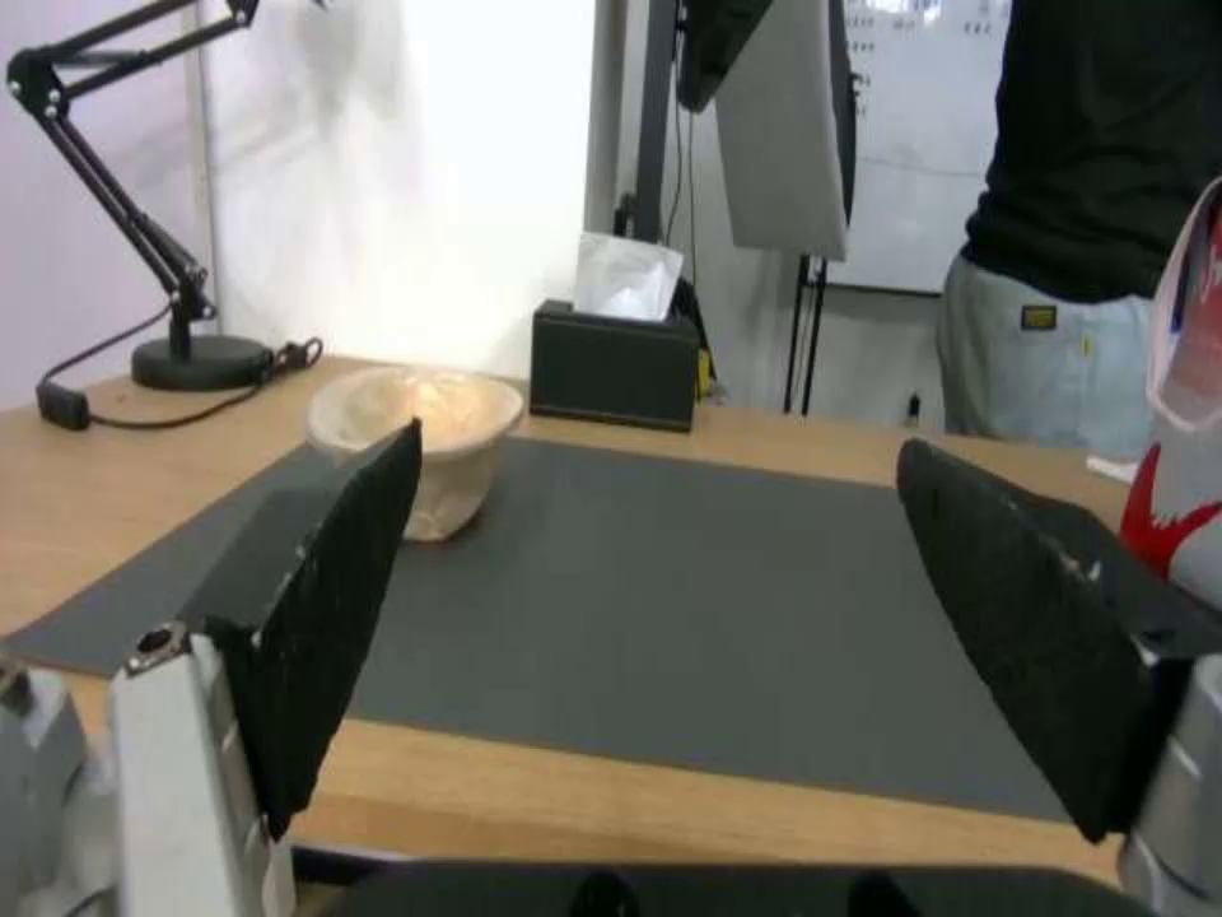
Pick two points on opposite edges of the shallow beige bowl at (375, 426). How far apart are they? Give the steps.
Real span ≈ 13.4 cm
Edge pixels: (312, 399), (491, 476)
Span in the image = √((491 - 312)² + (476 - 399)²) = 195 px
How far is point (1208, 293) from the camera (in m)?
0.43
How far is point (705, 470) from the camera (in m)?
0.64
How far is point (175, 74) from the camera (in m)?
0.82
